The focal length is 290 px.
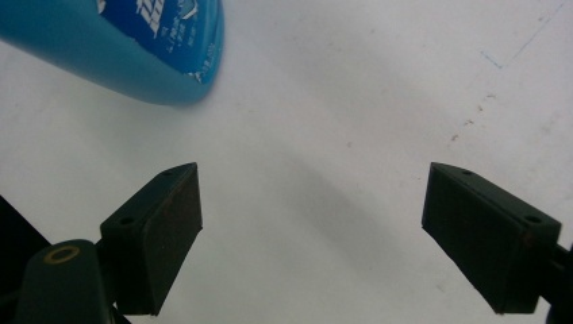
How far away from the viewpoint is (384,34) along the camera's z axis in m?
0.163

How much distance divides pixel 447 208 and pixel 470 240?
0.038ft

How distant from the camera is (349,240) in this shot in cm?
16.5

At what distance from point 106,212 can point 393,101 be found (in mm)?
181

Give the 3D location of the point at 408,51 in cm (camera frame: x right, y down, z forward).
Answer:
(6.8, -6.1, 16.2)

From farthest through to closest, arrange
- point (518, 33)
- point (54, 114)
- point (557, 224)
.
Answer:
point (54, 114) → point (518, 33) → point (557, 224)

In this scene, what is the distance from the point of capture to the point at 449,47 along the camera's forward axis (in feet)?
0.525

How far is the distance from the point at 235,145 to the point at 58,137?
111 millimetres

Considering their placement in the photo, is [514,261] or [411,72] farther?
[411,72]

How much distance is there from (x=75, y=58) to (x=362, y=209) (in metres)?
0.144

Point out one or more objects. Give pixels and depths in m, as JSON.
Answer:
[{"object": "bottle", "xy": [135, 46], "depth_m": 0.099}]

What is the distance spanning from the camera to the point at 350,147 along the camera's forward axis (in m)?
0.165

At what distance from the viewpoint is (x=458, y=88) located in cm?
16.0

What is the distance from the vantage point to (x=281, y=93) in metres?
0.168

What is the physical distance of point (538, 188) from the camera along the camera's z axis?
0.514ft

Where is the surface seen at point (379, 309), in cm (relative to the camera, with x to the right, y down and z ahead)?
(5.2, 8.3, 16.4)

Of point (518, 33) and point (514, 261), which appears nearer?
point (514, 261)

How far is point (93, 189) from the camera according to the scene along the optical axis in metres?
0.177
